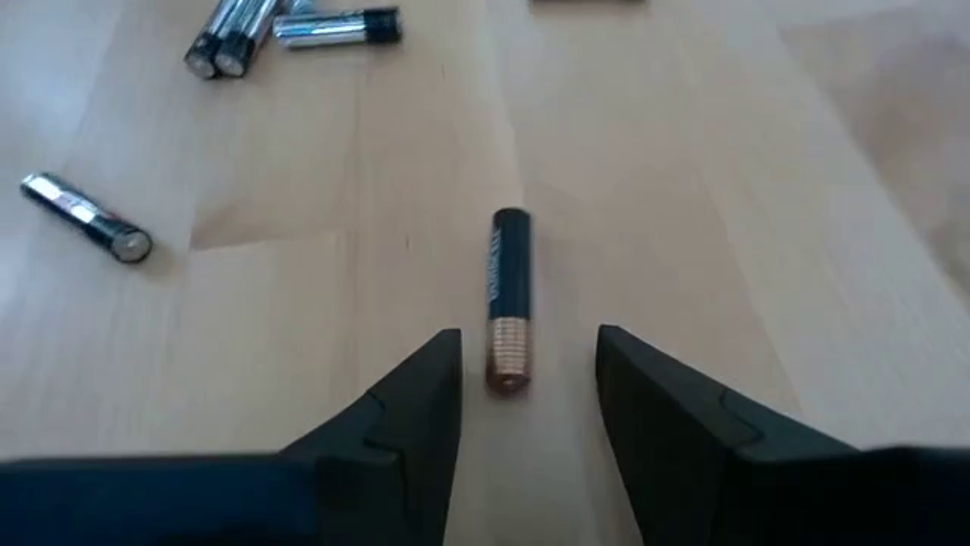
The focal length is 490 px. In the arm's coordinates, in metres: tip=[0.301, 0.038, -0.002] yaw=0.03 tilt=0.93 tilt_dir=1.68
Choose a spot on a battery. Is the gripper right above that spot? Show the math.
Battery: at (366, 25)
Going straight down, the gripper lands at: (529, 354)
Error right in the image ≈ -0.048 m
Error up in the image ≈ 0.112 m
Image right, in the arm's axes = (cos(yaw), sin(yaw)) = (cos(0.03), sin(0.03)) = (1.000, 0.030)
Image up, in the arm's axes = (-sin(yaw), cos(yaw)) = (-0.030, 1.000)
Move = error right * image right + error up * image up = -0.048 * (1.000, 0.030) + 0.112 * (-0.030, 1.000) = (-0.051, 0.111) m
Target = tip + move = (0.301, 0.038) + (-0.051, 0.111) = (0.250, 0.149) m
Length of the move = sqrt((-0.051)^2 + 0.111^2) = 0.122 m
Lined up (within 0.02 m)? 0.122 >= 0.02, so no
